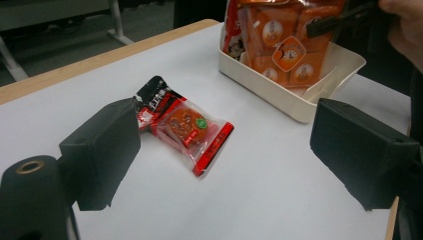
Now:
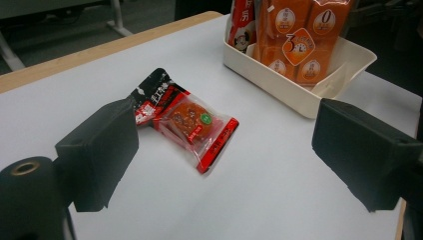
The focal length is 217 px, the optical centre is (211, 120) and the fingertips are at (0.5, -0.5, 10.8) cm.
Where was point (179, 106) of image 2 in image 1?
[175, 112]
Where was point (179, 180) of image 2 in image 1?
[175, 183]
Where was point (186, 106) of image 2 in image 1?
[182, 112]
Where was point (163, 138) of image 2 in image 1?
[160, 143]
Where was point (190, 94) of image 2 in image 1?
[186, 100]
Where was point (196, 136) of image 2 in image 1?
[191, 140]
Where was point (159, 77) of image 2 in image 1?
[156, 84]
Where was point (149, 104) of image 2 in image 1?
[146, 110]
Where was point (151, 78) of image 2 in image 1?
[148, 85]
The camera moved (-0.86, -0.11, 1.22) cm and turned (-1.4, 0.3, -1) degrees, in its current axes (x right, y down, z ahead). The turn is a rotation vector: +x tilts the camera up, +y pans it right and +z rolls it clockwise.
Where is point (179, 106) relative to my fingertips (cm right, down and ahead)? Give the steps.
Match in image 1: (175, 112)
Lens distortion: small
Corrected for the turn = (175, 112) rotated by (1.4, -0.3, 1) degrees = (174, 106)
Shift in x = 174 - 179 = -5 px, too small to triangulate
Depth by eye ~ 30.9 cm
Right of the camera = (x - centre x) * depth / focal length = (179 - 211) * 30.9 / 217 = -4.6 cm
Down from the camera = (y - centre y) * depth / focal length = (106 - 120) * 30.9 / 217 = -2.0 cm
From the fingertips = (right, down, depth) - fingertips = (-4.6, -2.0, 30.9) - (0.5, -0.5, 10.8) = (-5.1, -1.5, 20.1) cm
Between the fingers? no
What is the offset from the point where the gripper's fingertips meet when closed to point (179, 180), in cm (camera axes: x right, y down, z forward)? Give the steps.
Match in image 1: (175, 183)
Lens distortion: small
Corrected for the turn = (175, 183) rotated by (1.4, -0.3, 1) degrees = (173, 177)
Shift in x = 173 - 179 = -6 px, too small to triangulate
Depth by eye ~ 25.6 cm
Right of the camera = (x - centre x) * depth / focal length = (179 - 211) * 25.6 / 217 = -3.8 cm
Down from the camera = (y - centre y) * depth / focal length = (180 - 120) * 25.6 / 217 = 7.1 cm
From the fingertips = (right, down, depth) - fingertips = (-3.8, 7.1, 25.6) - (0.5, -0.5, 10.8) = (-4.3, 7.6, 14.8) cm
Between the fingers? no
